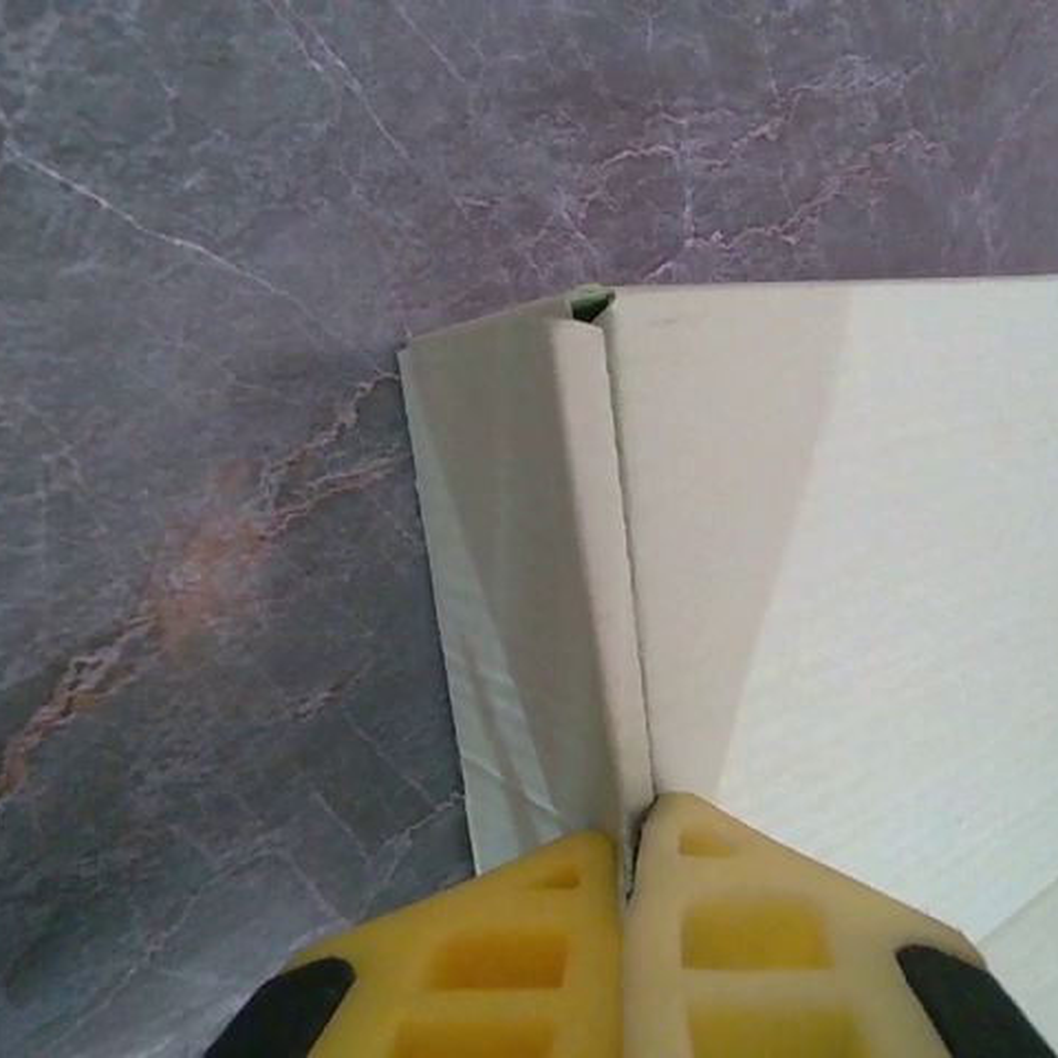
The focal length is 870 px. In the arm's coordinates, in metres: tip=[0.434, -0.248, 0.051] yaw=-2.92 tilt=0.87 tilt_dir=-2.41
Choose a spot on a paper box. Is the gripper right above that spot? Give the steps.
Paper box: at (832, 560)
Spot straight below the gripper: (493, 797)
Error right in the picture ≈ 0.030 m
Error up in the picture ≈ 0.029 m
Picture right, in the arm's axes = (cos(yaw), sin(yaw)) = (cos(-2.92), sin(-2.92)) = (-0.976, -0.220)
Picture up, in the arm's axes = (-sin(yaw), cos(yaw)) = (0.220, -0.976)
Move = error right × picture right + error up × picture up = 0.030 × (-0.976, -0.220) + 0.029 × (0.220, -0.976) = (-0.023, -0.035) m
Target = tip + move = (0.434, -0.248) + (-0.023, -0.035) = (0.411, -0.283) m
Distance to move = √((-0.023)² + (-0.035)²) = 0.042 m
Lined up (within 0.02 m)? 0.042 ≥ 0.02, so no
